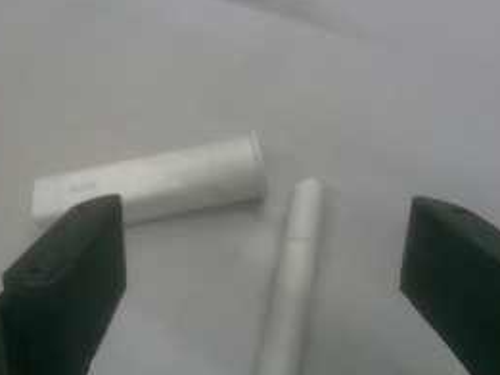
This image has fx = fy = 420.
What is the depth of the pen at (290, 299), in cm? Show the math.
Real span ≈ 1.3 cm
Edges: (272, 297), (310, 303)
Apparent span = √((310 − 272)² + (303 − 297)²) = 38 px
Depth = focal length × real span / apparent span = 420 × 1.3 / 38 = 14.4 cm
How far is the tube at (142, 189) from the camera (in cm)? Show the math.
Real span ≈ 8.8 cm
Edges: (31, 212), (264, 165)
Apparent span = √((264 − 31)² + (212 − 165)²) = 238 px
Depth = focal length × real span / apparent span = 420 × 8.8 / 238 = 15.5 cm
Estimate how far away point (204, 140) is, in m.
0.190
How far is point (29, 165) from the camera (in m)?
0.193
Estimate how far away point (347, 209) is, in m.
0.166
